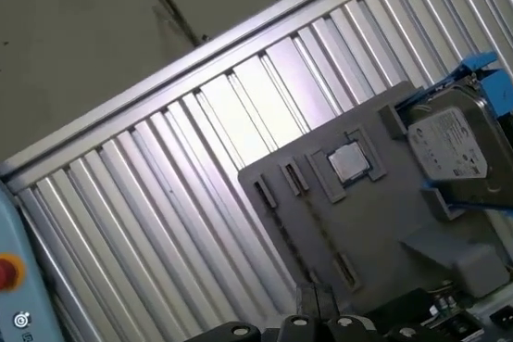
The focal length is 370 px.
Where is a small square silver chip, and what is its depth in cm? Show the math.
Location: (348, 162)
Opposite edges: (340, 147), (358, 177)
Span in the image = √((358 - 340)² + (177 - 147)²) = 35 px
Actual span ≈ 3.5 cm
Depth = focal length × actual span / span in the image = 370 × 3.5 / 35 = 37.0 cm
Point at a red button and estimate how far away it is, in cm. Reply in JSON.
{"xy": [2, 273], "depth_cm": 33.2}
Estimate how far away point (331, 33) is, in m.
0.385
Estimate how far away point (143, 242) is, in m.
0.384
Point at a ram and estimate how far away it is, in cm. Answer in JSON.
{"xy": [286, 238], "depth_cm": 37.6}
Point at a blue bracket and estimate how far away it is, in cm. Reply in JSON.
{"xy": [500, 92], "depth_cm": 22.7}
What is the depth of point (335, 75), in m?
0.384
